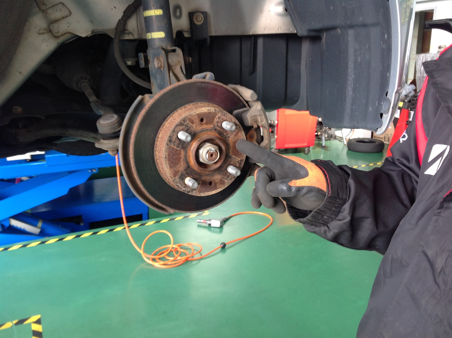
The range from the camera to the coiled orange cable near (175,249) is 154.7 cm.
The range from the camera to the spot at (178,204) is 75.3 cm.
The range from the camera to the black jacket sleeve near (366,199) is 70.0 cm.
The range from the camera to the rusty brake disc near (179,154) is 69.3 cm.
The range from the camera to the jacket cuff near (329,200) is 69.8 cm.
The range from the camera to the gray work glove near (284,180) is 68.7 cm.
